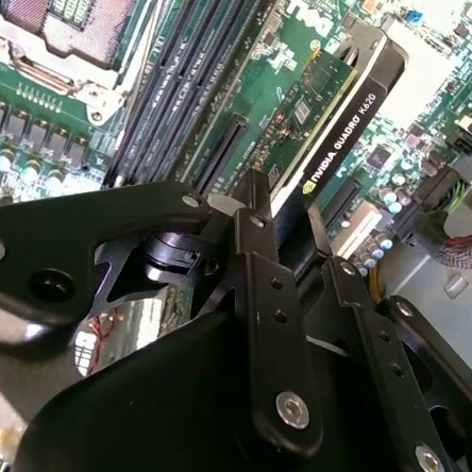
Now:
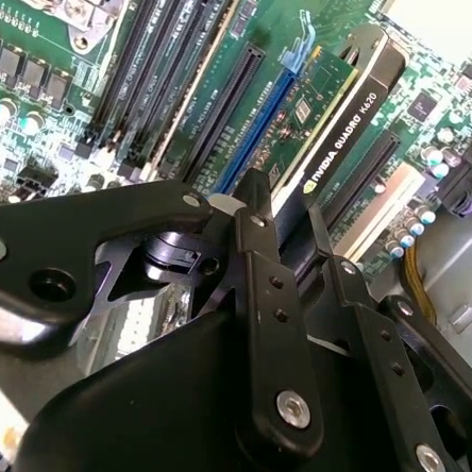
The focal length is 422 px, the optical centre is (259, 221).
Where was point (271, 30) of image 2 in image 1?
[253, 103]
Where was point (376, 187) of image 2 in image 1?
[343, 222]
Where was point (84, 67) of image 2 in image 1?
[99, 134]
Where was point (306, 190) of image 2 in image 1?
moved
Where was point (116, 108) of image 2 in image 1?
[125, 166]
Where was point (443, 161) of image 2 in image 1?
[397, 200]
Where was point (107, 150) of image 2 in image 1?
hidden
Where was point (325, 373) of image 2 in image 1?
on the gripper
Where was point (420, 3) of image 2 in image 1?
hidden
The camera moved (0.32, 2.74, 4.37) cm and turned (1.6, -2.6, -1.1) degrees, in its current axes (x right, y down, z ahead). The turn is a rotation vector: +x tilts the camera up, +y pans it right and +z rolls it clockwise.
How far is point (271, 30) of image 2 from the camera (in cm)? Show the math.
Same point in image 1: (253, 103)
Lens distortion: small
Corrected for the turn = (253, 103) rotated by (-1.6, 2.6, 1.1) degrees = (274, 116)
Shift in y = 116 - 30 = 86 px
Pixels from centre = 116 - 221 = -105 px
Depth = (focal length * move down - pixels from centre * move ahead) / shift = (422 * 2.74 - (-105) * 4.37) / 86 = (1156.28 - (-458.85)) / 86 = 1615.13 / 86 = 18.8 cm
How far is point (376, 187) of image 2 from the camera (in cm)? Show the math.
Same point in image 1: (343, 222)
Lens distortion: small
Corrected for the turn = (343, 222) rotated by (-1.6, 2.6, 1.1) degrees = (363, 236)
Shift in y = 236 - 187 = 49 px
Pixels from centre = 236 - 221 = 15 px
Depth = (focal length * move down - pixels from centre * move ahead) / shift = (422 * 2.74 - 15 * 4.37) / 49 = (1156.28 - 65.55) / 49 = 1090.73 / 49 = 22.3 cm
